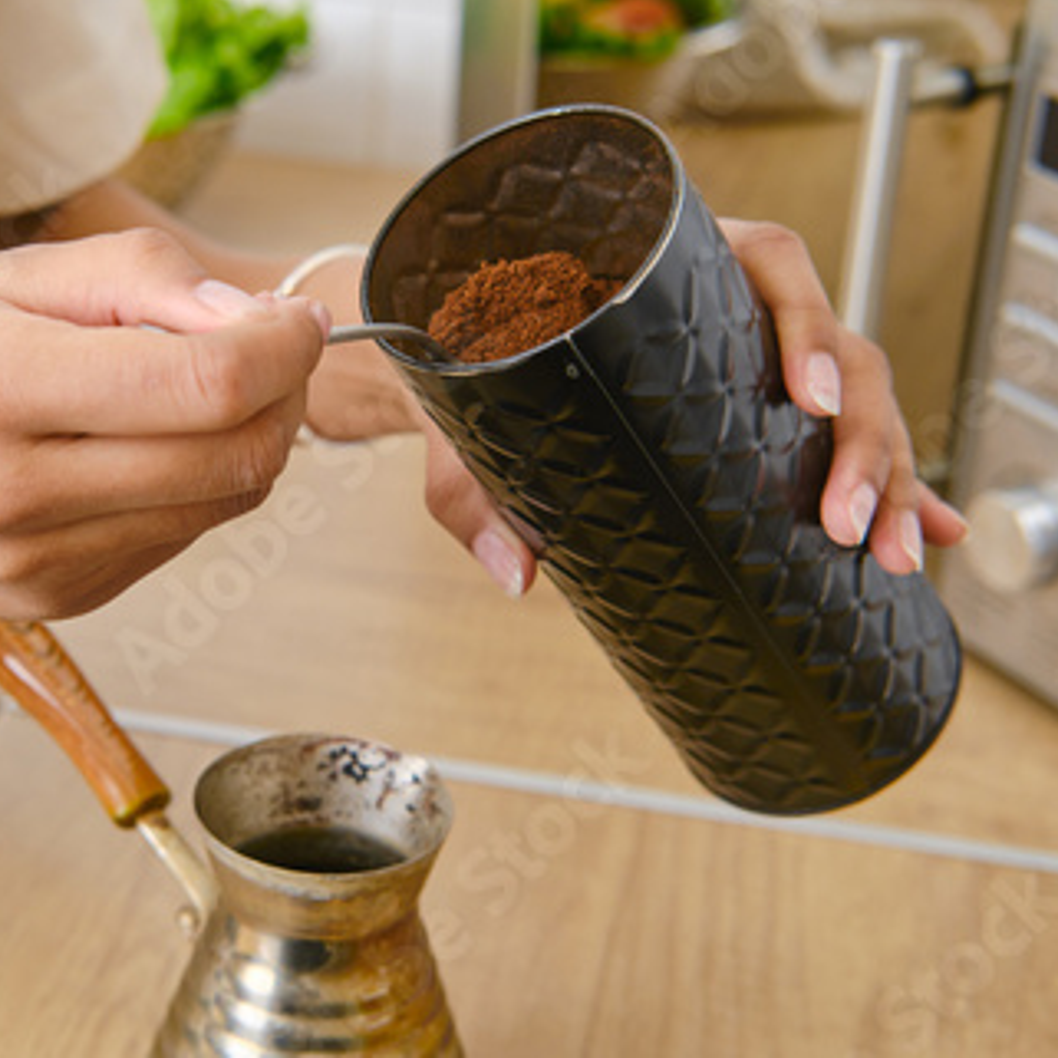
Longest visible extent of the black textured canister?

Approximately 19.1 centimetres.

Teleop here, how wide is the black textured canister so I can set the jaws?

Approximately 7.2 centimetres.

